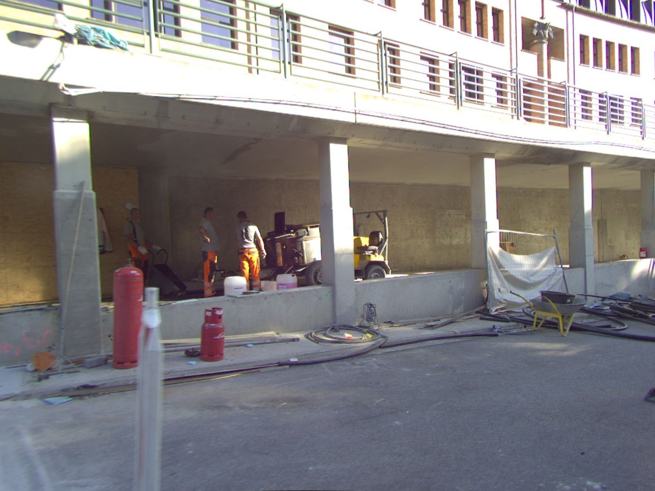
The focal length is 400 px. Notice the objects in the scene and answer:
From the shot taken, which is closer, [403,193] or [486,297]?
[486,297]

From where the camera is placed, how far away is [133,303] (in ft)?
15.0

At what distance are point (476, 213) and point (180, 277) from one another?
24.3 ft

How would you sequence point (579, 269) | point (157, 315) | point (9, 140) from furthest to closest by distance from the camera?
point (579, 269), point (9, 140), point (157, 315)

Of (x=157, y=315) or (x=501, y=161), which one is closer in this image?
(x=157, y=315)

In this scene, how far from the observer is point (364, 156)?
994 centimetres

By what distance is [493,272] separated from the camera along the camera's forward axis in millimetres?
9258

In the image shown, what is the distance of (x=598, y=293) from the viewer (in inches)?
448

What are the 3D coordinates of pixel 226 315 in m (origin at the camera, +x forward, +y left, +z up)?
(6.04, 1.54, -1.02)

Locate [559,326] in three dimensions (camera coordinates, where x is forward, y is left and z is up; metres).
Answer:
(7.31, -4.06, -1.37)

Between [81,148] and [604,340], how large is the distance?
823 centimetres

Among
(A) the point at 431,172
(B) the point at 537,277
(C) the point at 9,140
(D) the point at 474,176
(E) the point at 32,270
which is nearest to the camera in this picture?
(C) the point at 9,140

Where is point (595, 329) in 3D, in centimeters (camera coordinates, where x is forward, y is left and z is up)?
(748, -478, -144)

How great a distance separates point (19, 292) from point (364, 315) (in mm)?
6882

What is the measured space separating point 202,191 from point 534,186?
49.2ft

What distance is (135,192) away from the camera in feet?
30.1

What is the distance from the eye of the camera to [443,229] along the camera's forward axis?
15.5m

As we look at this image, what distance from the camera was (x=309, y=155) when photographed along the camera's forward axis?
31.0 feet

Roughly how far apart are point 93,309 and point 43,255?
423cm

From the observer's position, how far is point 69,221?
4867 millimetres

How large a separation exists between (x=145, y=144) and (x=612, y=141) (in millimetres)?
12088

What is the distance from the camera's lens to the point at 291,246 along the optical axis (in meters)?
8.67

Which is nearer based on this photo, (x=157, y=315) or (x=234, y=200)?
(x=157, y=315)
